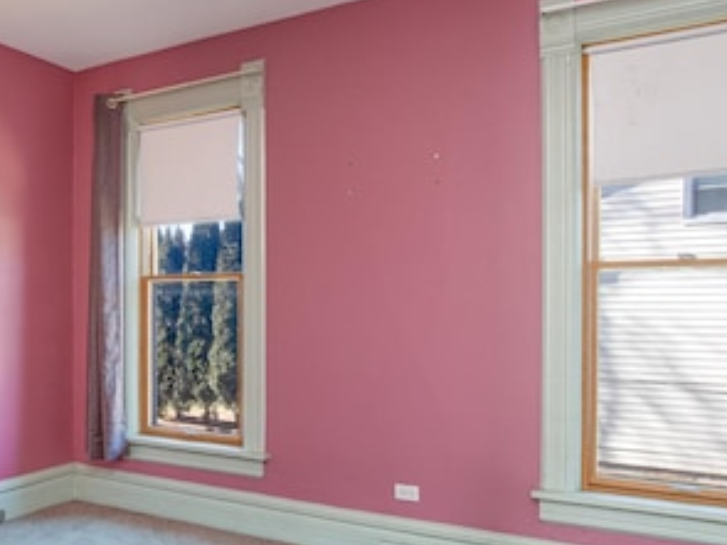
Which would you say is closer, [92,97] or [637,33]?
[637,33]

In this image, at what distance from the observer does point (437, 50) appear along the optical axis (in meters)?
3.84

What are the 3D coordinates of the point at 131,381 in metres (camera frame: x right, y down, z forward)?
(-1.45, 0.68, 4.62)

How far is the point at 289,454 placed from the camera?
13.4 ft

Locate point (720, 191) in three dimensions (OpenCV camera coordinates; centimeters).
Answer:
(140, -32, 345)

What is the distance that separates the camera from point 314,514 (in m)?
3.99

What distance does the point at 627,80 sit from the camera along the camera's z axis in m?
3.52

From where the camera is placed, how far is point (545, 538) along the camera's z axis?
3523 mm

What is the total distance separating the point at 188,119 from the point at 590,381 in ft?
8.55

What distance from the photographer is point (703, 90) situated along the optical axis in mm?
3395

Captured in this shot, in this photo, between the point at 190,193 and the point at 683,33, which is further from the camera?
the point at 190,193

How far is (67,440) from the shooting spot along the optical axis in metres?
4.67

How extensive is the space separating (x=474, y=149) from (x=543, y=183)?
1.18 feet

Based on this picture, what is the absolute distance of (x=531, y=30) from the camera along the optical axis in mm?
3664

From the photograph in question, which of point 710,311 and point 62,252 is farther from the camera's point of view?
point 62,252

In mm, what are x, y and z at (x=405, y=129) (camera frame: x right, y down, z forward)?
(177, -689, 3895)

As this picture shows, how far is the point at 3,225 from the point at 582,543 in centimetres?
346

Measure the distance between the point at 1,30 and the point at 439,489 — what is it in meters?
3.38

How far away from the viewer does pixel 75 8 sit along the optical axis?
3.87 m

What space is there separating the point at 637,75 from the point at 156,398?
310 centimetres

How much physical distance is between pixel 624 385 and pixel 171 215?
102 inches
